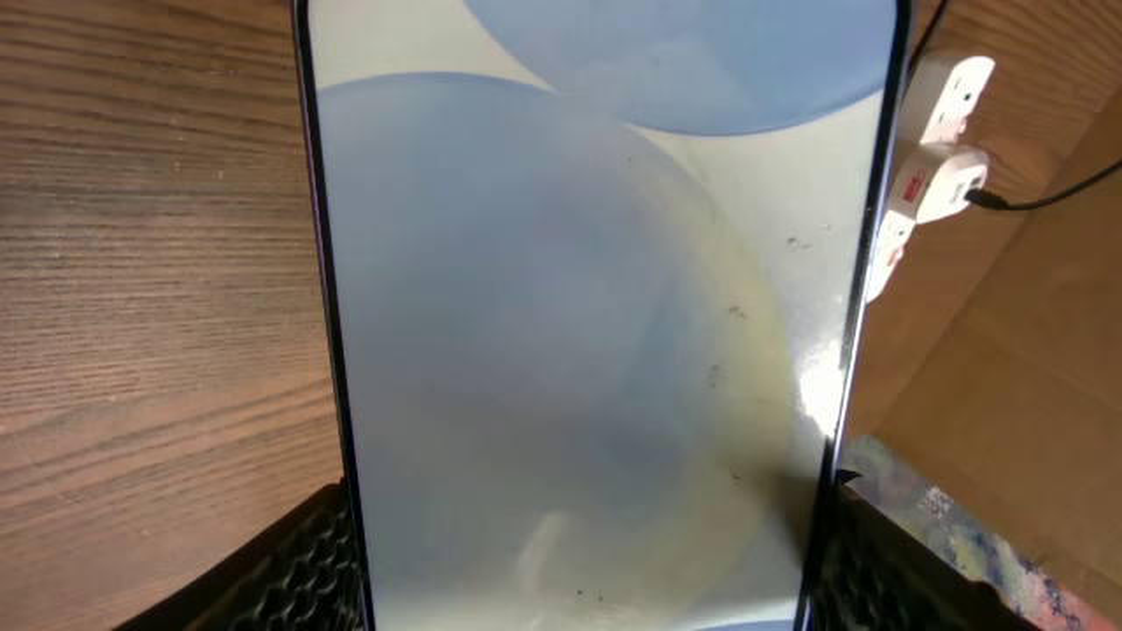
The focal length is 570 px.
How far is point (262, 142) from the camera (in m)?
0.201
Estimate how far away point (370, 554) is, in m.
0.085
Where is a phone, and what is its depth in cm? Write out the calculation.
Location: (602, 160)
Opposite edges: (326, 315), (859, 315)
Span in pixels = 859 - 326 = 533 px
Real span: about 7.3 cm
Distance from the camera = focal length * real span / span in pixels = 570 * 7.3 / 533 = 7.8 cm
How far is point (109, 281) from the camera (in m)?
0.200
